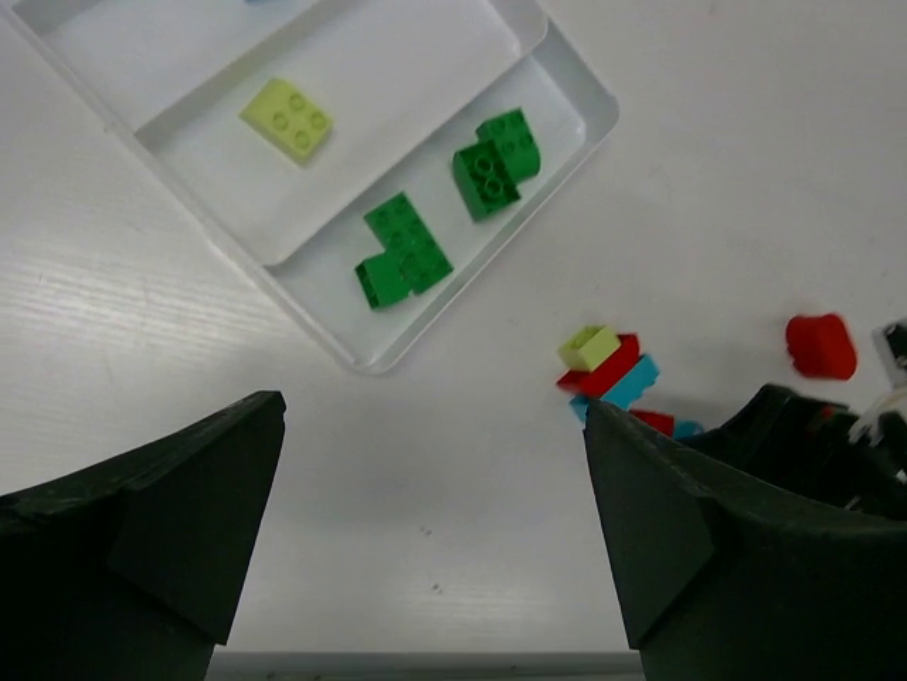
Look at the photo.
Question: Project the centers of the green lego at [508, 131] and the lime brick at [281, 114] onto the image's horizontal axis. Which end of the resulting interval, right or left, comes from the green lego at [508, 131]?
Answer: right

Question: Filling the blank in 'the green lego at [508, 131] is to the ___ of the lime brick at [281, 114]', which word makes it false, left or right?
Answer: left

